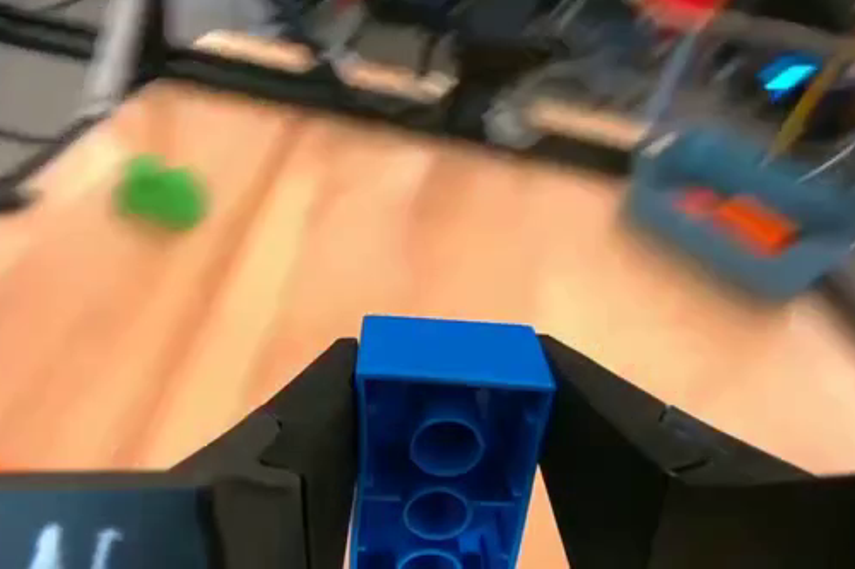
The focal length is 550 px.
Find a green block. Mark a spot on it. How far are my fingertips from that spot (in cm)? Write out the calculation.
Where the fingertips would meet: at (440, 359), depth ≈ 10.9 cm
Green block: at (163, 193), depth ≈ 41.1 cm
Ahead = object depth - fingertip depth = 41.1 - 10.9 = 30.2 cm
Right of the fingertips ≈ -17.8 cm
Down from the fingertips ≈ -7.2 cm
Total distance = √(ahead² + right² + down²) = √(30.2² + (-17.8)² + (-7.2)²) = 35.8 cm
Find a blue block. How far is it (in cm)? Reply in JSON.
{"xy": [455, 381], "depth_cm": 8.5}
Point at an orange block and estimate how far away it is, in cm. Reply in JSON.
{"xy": [766, 219], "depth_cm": 53.8}
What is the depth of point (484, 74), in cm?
59.2
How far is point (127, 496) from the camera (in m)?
0.03
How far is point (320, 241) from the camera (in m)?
0.45
